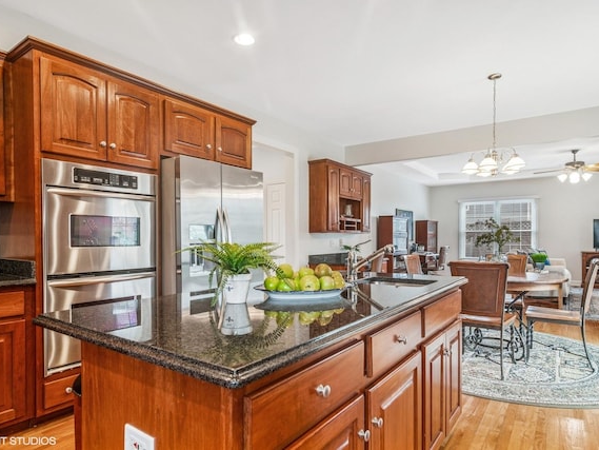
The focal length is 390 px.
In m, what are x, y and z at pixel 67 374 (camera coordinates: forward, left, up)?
(2.43, 1.42, -0.92)

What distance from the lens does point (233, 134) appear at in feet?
11.9

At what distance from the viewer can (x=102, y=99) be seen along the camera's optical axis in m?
2.60

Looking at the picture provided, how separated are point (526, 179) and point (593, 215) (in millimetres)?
1576

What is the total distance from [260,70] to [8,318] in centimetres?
258

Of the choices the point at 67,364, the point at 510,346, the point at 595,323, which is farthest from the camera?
the point at 595,323

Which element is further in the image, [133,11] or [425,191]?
[425,191]

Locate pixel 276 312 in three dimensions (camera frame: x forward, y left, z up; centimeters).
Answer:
(137, 8, -30)

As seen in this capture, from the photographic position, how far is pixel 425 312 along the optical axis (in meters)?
1.76

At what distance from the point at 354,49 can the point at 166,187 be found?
5.82 feet

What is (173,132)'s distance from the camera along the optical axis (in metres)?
3.07

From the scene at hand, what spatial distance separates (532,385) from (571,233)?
7385 mm

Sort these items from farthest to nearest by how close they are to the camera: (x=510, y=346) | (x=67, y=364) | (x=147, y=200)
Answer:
(x=510, y=346), (x=147, y=200), (x=67, y=364)

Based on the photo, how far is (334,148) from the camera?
5.91m

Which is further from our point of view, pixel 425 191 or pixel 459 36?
pixel 425 191

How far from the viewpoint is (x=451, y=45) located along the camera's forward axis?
2.95m

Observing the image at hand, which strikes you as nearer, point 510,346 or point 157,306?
point 157,306

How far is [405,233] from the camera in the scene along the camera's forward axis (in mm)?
7978

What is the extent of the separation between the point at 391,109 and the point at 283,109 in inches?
47.8

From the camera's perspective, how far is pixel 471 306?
3.39m

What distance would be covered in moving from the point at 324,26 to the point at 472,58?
1.31 metres

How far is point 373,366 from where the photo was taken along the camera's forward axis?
1.31 metres

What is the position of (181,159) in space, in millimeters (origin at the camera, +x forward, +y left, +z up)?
(2883, 862, 477)
